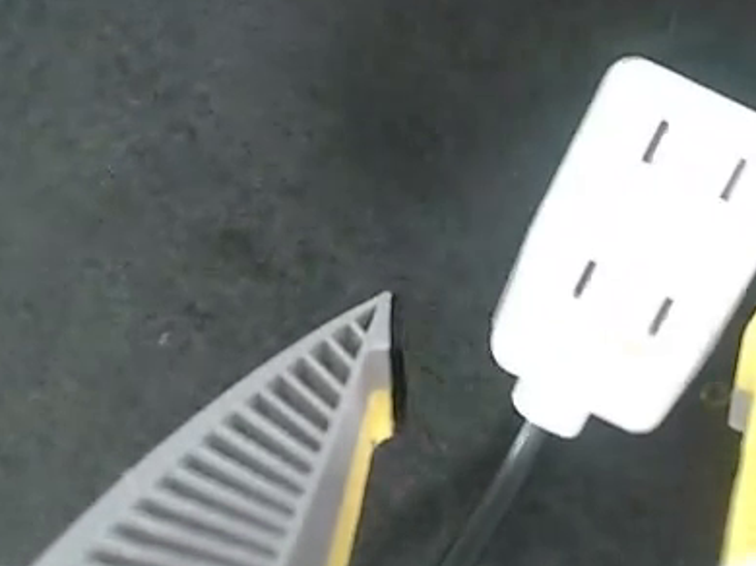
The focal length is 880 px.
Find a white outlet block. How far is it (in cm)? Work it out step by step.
Location: (656, 243)
Opposite edges: (535, 214), (734, 313)
Size in the image = √((734 − 535)² + (313 − 214)²) = 222 px
True size ≈ 3.2 cm
Depth = focal length × true size ÷ size in the image = 880 × 3.2 ÷ 222 = 12.7 cm
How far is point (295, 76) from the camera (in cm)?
14.1
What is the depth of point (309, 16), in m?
0.139
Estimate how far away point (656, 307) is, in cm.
12.8
